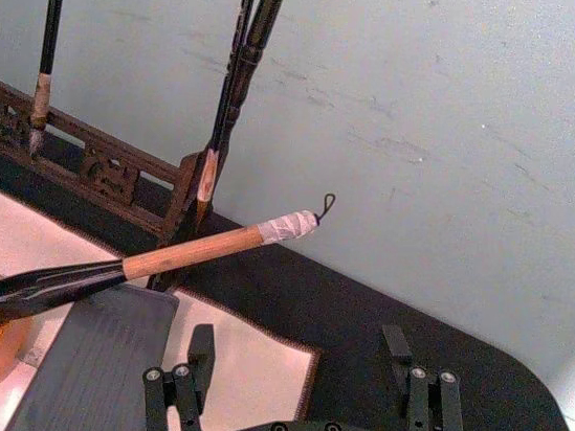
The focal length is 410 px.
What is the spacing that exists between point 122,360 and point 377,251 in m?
0.301

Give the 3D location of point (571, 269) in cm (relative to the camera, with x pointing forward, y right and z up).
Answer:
(41.6, 28.3, -5.4)

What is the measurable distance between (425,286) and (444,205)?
0.314 ft

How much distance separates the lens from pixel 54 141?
45.9 centimetres

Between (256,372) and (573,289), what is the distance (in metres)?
0.337

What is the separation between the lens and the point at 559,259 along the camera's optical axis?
0.415 meters

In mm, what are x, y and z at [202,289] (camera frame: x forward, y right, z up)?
(363, -75, -65)

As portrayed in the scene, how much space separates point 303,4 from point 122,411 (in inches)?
14.31

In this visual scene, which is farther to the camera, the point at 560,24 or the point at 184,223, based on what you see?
the point at 560,24

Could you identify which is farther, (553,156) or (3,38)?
(3,38)

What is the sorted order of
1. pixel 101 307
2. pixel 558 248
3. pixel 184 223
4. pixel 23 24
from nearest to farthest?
1. pixel 101 307
2. pixel 184 223
3. pixel 558 248
4. pixel 23 24

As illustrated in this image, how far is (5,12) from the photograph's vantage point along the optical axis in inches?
18.45

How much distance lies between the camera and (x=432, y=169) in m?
0.414

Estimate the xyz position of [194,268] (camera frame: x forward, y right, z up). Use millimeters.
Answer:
(380, -86, -49)

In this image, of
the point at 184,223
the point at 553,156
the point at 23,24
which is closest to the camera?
the point at 184,223

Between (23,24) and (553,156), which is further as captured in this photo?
(23,24)

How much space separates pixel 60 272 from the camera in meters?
0.225

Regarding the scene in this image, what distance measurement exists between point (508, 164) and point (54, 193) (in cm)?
43.2

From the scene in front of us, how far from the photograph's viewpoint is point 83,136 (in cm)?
30.8

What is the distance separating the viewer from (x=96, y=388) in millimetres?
218

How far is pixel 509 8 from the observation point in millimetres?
348

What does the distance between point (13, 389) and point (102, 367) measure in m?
0.063

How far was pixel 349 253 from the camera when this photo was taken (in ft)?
1.533
